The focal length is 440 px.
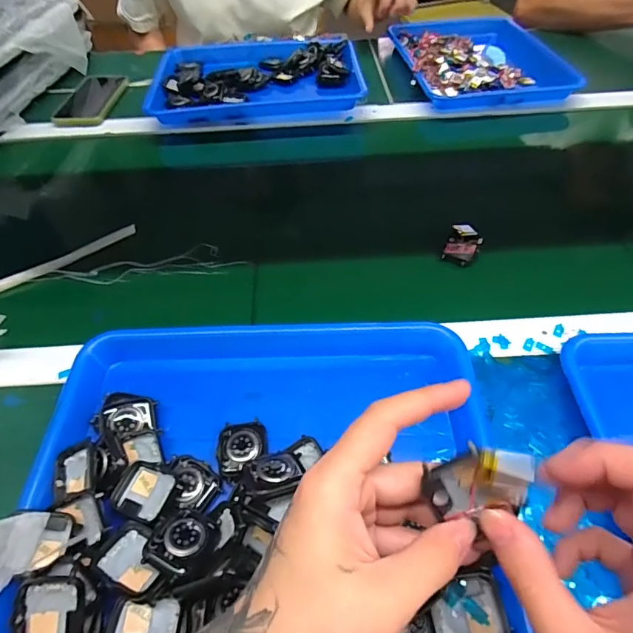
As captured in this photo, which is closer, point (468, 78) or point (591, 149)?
point (468, 78)

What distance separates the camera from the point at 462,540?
0.656 feet

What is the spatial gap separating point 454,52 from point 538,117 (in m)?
0.20

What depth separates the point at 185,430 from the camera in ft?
1.18

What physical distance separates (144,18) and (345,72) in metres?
0.51

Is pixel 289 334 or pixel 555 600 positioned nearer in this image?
pixel 555 600

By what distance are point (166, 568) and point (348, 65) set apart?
2.402 ft

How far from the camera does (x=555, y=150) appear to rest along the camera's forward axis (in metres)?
1.10

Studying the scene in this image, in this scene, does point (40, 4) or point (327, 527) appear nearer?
point (327, 527)

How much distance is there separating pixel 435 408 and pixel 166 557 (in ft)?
0.64

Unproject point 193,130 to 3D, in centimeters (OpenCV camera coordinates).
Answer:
(-18.7, -28.3, 66.5)

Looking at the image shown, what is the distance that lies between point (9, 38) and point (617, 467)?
872 mm

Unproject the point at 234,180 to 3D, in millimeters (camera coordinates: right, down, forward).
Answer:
(-175, -293, 937)

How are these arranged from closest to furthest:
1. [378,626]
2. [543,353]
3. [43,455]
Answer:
[378,626] → [43,455] → [543,353]

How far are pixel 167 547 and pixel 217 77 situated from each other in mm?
672

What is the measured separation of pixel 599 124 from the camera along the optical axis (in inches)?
41.60

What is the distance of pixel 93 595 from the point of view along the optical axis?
0.877 feet

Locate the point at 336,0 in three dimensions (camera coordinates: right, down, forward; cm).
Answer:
(4.1, -66.5, 91.9)

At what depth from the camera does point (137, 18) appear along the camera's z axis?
89.3 centimetres

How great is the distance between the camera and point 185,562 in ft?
0.90

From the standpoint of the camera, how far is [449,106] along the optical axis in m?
0.67

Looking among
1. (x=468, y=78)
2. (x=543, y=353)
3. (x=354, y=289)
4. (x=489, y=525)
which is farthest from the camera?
(x=468, y=78)

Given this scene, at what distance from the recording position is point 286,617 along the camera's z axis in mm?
171
